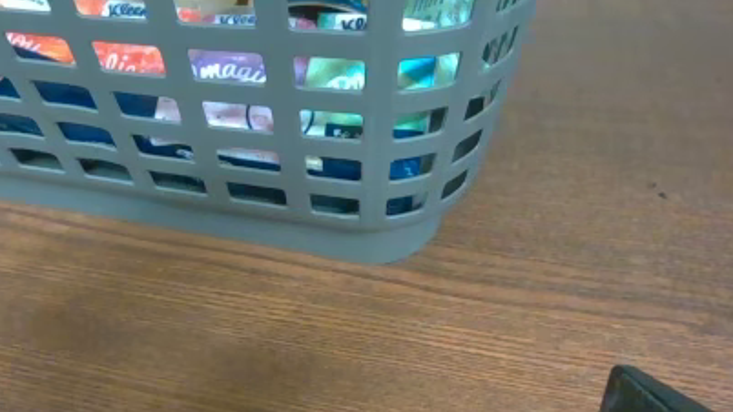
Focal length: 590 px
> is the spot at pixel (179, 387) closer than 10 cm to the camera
no
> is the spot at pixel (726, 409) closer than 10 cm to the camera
no
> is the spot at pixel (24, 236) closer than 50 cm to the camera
yes
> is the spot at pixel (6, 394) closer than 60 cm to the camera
yes
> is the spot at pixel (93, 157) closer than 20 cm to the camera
no
